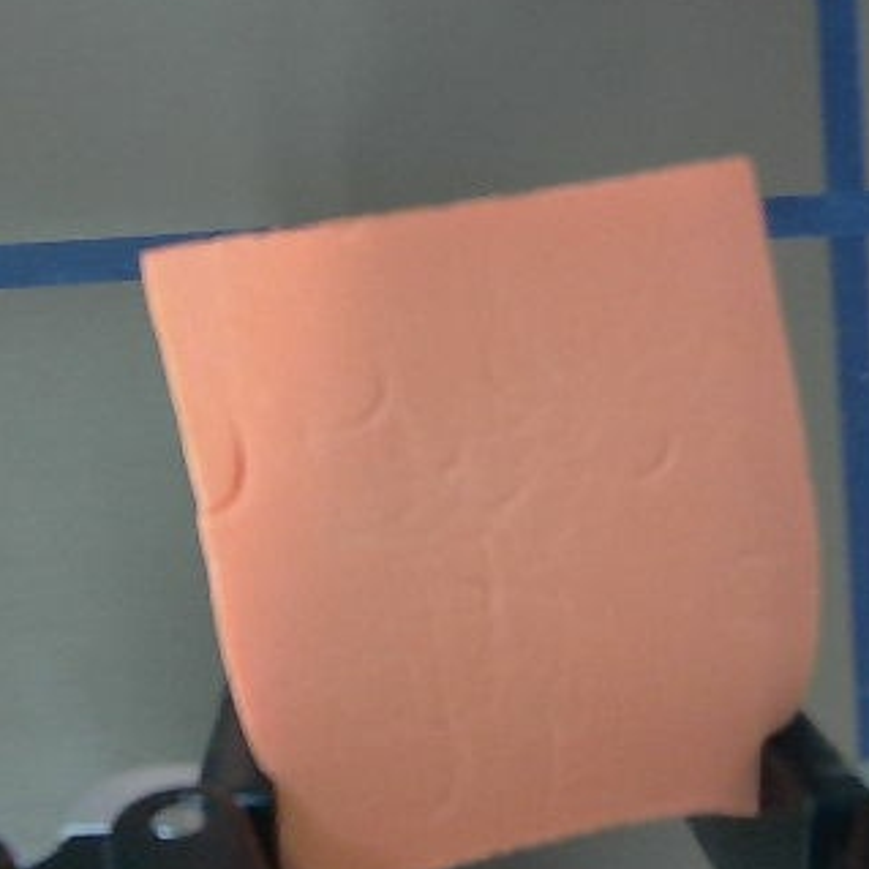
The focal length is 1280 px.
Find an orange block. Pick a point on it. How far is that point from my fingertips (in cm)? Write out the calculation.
Where the fingertips would meet: pixel (498, 702), depth ≈ 15.9 cm
Orange block: pixel (497, 453), depth ≈ 12.4 cm
Forward = object depth - fingertip depth = 12.4 - 15.9 = -3.5 cm
Right of the fingertips ≈ -0.3 cm
Down from the fingertips ≈ -3.3 cm
Straight-line distance = √(forward² + right² + down²) = √((-3.5)² + (-0.3)² + (-3.3)²) = 4.8 cm
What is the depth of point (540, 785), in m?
0.126
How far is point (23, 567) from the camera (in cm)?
28.8
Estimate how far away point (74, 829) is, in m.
0.112
